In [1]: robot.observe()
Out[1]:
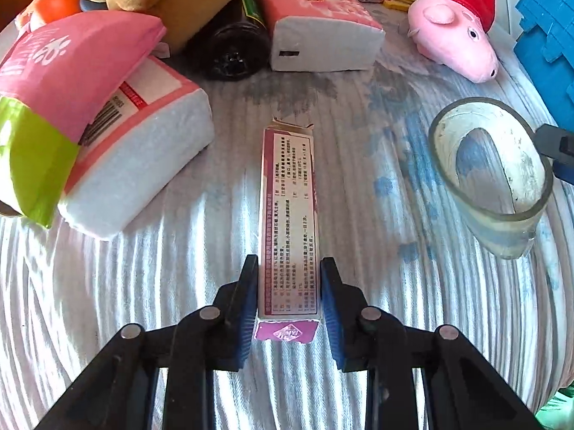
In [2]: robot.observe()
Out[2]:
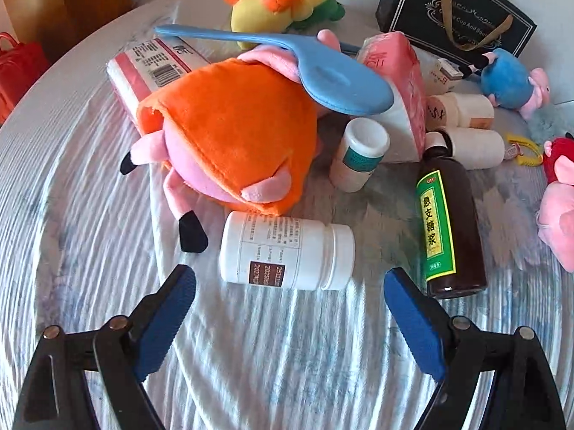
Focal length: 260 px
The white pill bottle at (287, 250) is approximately 42 millimeters in width.
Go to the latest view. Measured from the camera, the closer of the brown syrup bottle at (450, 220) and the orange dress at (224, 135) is the orange dress.
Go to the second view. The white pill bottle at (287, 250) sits 143 millimeters from the camera.
